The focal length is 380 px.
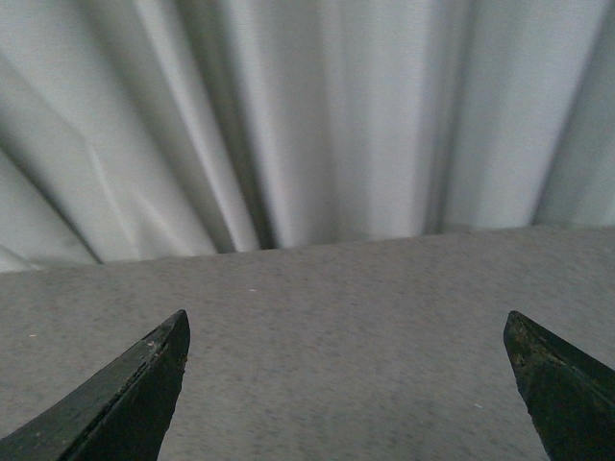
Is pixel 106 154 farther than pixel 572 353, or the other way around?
pixel 106 154

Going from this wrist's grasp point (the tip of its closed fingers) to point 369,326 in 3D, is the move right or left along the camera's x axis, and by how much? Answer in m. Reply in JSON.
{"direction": "right", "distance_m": 0.052}

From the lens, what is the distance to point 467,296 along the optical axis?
382 millimetres

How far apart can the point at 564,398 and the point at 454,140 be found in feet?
1.272

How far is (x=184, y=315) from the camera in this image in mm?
98

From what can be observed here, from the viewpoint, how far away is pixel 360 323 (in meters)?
0.374

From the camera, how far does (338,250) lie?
0.457 metres

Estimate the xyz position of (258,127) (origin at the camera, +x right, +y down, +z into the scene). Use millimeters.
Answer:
(-48, -105, 370)

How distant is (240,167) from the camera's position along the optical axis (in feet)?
1.401

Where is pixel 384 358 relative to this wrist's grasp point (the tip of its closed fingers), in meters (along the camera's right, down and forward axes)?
(0.061, 0.088, 0.242)

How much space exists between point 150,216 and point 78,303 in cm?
13.2

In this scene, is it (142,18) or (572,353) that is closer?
(572,353)

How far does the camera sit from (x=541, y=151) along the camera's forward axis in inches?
15.07

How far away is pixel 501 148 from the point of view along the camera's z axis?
0.403 meters

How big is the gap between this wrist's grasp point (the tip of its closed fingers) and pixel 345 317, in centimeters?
28.8

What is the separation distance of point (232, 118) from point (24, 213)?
0.257 meters

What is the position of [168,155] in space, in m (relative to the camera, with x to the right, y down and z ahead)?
(-0.145, -0.083, 0.397)

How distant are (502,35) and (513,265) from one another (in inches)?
8.92

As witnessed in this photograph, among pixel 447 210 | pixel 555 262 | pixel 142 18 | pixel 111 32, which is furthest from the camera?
pixel 447 210

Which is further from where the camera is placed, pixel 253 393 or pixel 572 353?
pixel 253 393

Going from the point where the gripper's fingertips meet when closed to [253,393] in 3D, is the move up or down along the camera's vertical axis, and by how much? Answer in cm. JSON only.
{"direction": "down", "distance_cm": 11.5}

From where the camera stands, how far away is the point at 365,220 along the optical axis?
0.496 metres

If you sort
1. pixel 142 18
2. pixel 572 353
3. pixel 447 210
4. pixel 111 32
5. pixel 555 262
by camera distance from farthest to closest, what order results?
pixel 447 210, pixel 555 262, pixel 111 32, pixel 142 18, pixel 572 353

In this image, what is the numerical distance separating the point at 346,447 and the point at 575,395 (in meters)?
0.252

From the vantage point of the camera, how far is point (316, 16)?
0.343 m

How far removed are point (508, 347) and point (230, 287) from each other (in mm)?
361

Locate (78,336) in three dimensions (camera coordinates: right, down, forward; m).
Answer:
(-0.244, 0.108, 0.404)
